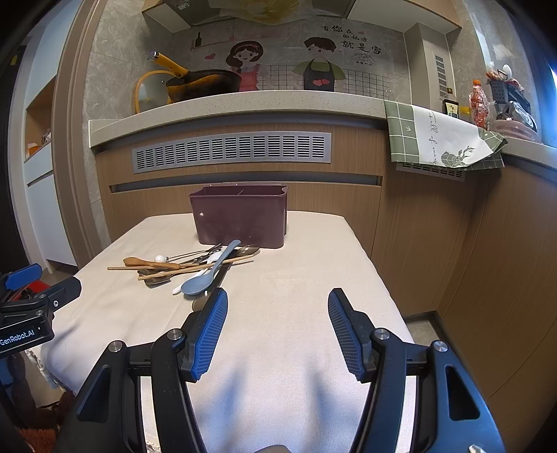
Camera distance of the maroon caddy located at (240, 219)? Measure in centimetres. 38.9
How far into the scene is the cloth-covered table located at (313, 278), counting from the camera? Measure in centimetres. 31.7
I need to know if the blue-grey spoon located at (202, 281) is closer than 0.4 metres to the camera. yes
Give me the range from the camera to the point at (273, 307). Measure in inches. 10.4
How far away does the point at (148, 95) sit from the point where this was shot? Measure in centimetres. 68.8
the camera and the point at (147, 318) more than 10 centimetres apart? yes
